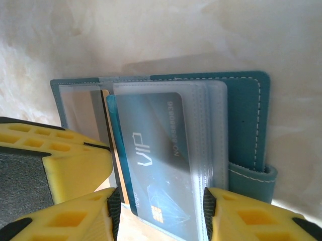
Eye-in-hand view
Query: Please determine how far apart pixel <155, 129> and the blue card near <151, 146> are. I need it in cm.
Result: 1.1 cm.
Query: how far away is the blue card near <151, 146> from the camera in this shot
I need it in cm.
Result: 10.9 cm.
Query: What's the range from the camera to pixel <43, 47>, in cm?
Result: 16.5 cm.
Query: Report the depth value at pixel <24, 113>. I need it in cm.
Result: 22.5 cm.
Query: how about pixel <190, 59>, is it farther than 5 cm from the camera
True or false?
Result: True.
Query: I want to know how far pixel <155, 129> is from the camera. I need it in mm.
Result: 105 mm.
